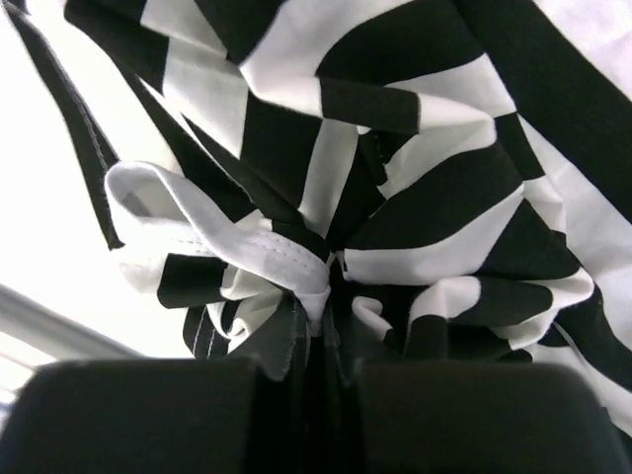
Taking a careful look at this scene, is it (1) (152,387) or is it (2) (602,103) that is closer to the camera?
(1) (152,387)

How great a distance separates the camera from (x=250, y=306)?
12.0 cm

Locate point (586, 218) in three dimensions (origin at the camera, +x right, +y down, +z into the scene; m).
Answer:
(0.085, -0.007, 0.123)

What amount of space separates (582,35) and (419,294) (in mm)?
82

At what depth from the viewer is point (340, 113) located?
0.297 feet

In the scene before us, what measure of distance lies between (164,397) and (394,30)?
9.4cm

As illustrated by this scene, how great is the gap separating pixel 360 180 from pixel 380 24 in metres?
0.039

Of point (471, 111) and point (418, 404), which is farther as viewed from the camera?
point (471, 111)

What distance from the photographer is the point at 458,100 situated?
101 mm

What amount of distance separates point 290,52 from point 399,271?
0.199 feet

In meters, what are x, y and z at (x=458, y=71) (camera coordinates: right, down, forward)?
(0.035, -0.043, 0.098)

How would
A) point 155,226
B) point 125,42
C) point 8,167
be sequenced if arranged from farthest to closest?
point 8,167 → point 155,226 → point 125,42

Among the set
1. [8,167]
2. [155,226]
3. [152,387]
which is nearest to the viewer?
[152,387]

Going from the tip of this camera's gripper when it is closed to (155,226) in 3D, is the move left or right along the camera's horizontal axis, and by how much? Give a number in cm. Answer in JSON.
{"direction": "left", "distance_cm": 4.5}

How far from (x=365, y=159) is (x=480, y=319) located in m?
0.054

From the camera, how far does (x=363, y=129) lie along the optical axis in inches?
3.92

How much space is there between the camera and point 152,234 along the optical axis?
112 mm

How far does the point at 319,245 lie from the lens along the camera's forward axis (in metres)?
0.110

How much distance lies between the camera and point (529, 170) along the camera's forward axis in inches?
4.35

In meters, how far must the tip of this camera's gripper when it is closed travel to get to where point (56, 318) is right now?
0.131

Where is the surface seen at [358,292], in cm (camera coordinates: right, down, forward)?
(1.1, 1.5, 11.1)

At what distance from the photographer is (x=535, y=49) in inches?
4.00

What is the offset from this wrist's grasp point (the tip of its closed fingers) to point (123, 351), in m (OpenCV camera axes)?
(-0.095, 0.035, 0.040)

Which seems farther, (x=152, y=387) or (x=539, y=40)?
(x=539, y=40)

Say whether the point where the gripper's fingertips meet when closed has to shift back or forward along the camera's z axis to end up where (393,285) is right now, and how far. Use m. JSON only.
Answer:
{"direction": "back", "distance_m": 0.041}

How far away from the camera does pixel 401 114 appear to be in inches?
3.58

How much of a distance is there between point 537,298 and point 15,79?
0.579ft
